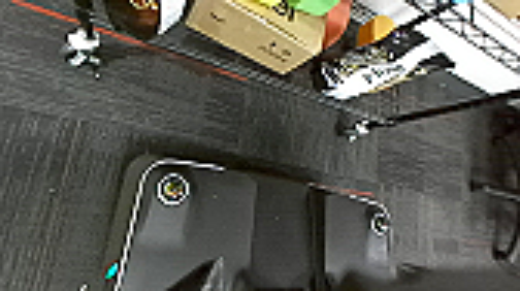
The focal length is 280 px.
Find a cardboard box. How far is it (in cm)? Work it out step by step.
Position in the image: (273, 35)
Endpoints: (190, 18), (320, 49)
Size in the image = sqrt((320 - 190)**2 + (49 - 18)**2) = 134 px
Physical size ~ 27.9 cm
Distance = focal length * physical size / size in the image = 280 * 27.9 / 134 = 58.3 cm
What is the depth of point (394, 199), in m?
1.184
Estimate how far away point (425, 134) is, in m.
1.337
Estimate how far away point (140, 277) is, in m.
0.448
